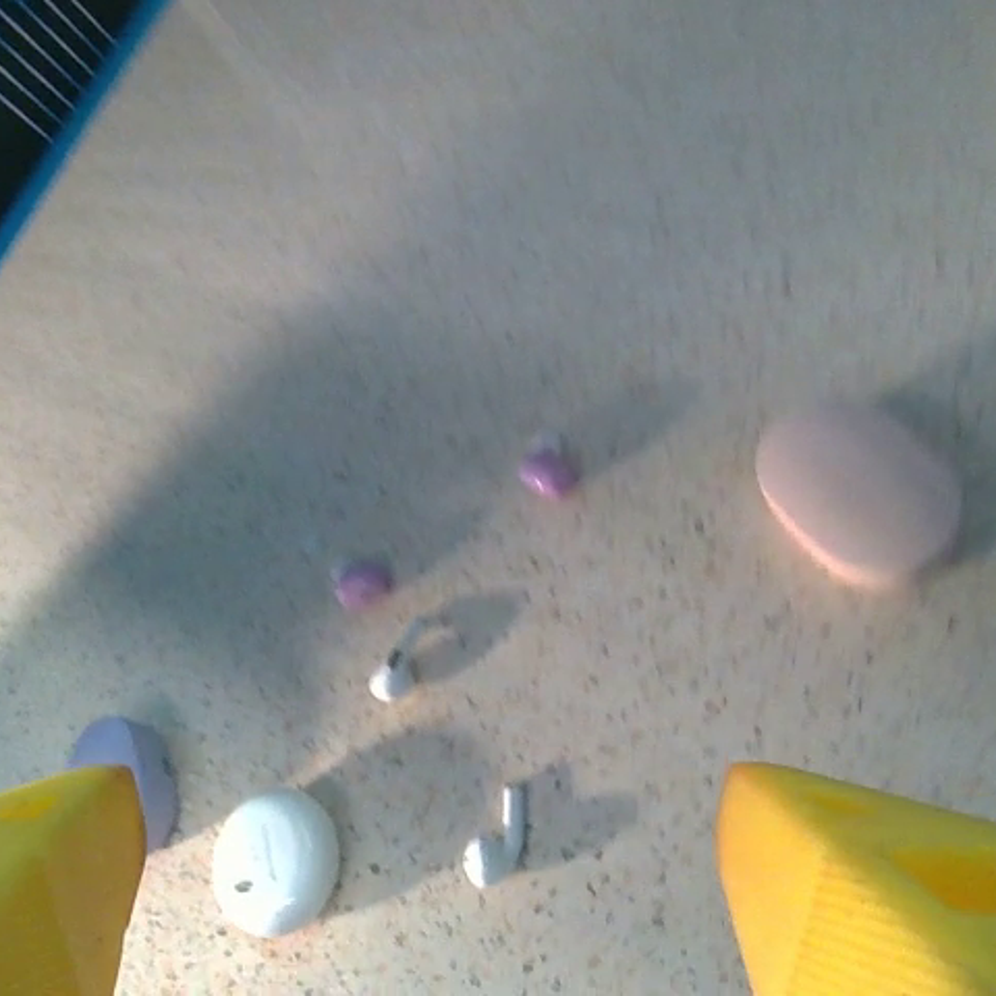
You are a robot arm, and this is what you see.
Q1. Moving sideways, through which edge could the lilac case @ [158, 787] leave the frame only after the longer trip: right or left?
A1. right

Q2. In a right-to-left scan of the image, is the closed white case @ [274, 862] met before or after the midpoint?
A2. after

